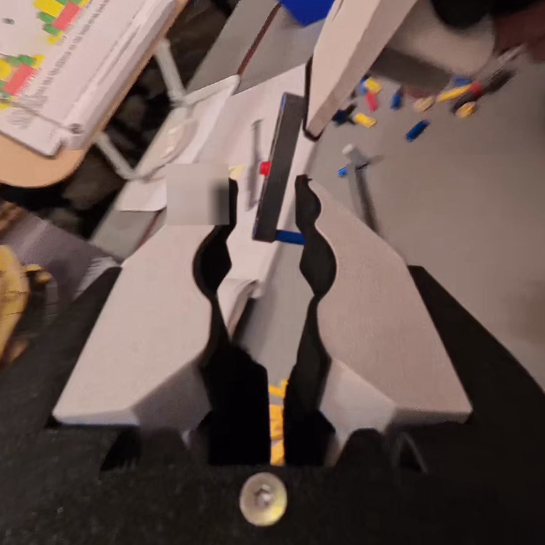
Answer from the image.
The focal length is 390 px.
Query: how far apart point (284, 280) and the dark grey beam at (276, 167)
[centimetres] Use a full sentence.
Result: The direct distance between point (284, 280) and the dark grey beam at (276, 167) works out to 15.7cm.
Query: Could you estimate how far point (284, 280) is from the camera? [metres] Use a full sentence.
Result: Point (284, 280) is at a depth of 0.287m.
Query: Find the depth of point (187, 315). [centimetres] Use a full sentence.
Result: Along the camera's viewing axis, point (187, 315) is 8.3cm out.
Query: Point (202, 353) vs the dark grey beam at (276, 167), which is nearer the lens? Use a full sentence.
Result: Comparing how far point (202, 353) and the dark grey beam at (276, 167) are from the camera, the nearer is point (202, 353).
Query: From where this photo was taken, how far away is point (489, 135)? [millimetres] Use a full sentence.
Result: The depth of point (489, 135) is 227mm.
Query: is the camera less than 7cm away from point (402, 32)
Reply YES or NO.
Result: NO
